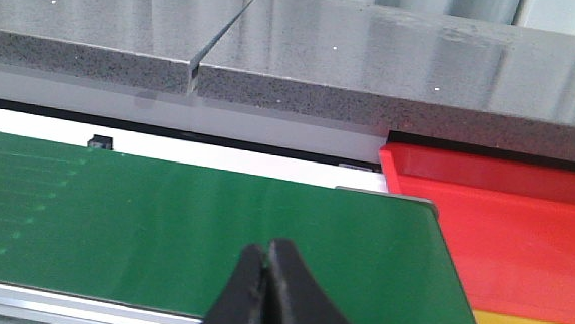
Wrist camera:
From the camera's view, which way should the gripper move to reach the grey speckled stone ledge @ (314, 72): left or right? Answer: right
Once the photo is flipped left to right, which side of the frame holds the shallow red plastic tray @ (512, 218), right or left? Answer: left
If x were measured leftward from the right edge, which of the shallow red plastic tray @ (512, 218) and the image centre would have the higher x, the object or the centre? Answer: the centre
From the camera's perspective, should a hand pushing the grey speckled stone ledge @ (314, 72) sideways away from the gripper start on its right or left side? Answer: left
